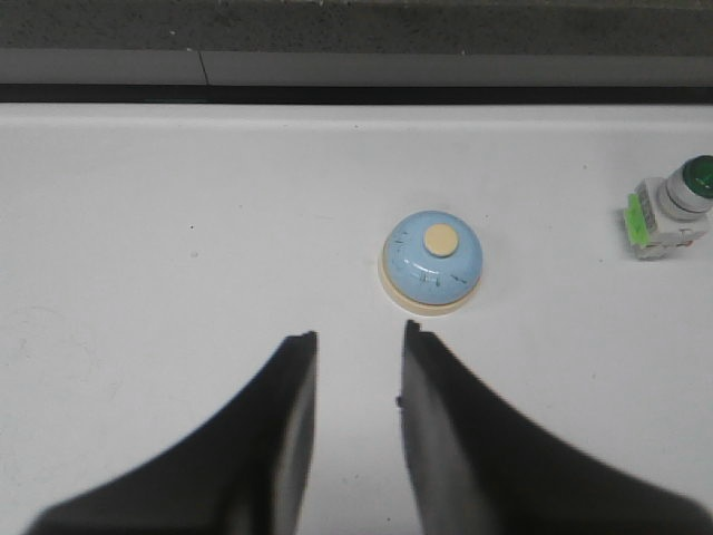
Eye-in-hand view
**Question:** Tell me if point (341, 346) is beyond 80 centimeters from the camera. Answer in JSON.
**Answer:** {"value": false}

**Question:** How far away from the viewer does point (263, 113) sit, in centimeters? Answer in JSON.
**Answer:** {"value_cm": 38.8}

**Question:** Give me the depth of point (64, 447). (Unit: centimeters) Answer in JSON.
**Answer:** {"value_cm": 29.1}

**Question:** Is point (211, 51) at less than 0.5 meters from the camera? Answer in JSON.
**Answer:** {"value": true}

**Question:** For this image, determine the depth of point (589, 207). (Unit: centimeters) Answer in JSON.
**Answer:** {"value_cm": 36.6}

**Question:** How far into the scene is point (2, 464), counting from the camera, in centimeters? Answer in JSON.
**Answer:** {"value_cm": 28.7}

